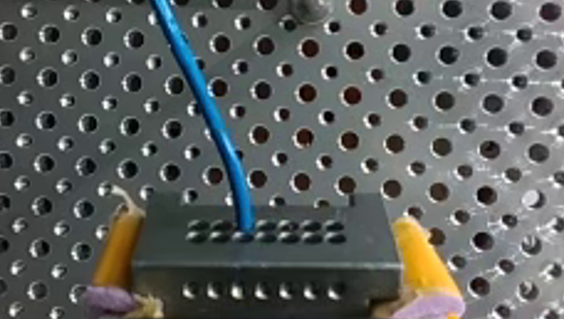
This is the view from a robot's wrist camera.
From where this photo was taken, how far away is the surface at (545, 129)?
About 31.8 centimetres
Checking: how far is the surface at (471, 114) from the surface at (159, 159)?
About 13.9 centimetres
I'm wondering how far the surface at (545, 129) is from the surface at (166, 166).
About 16.5 centimetres
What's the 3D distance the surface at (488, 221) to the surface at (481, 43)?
About 7.6 centimetres
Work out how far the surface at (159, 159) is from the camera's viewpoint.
About 33.7 centimetres
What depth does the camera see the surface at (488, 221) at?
About 32.3 centimetres
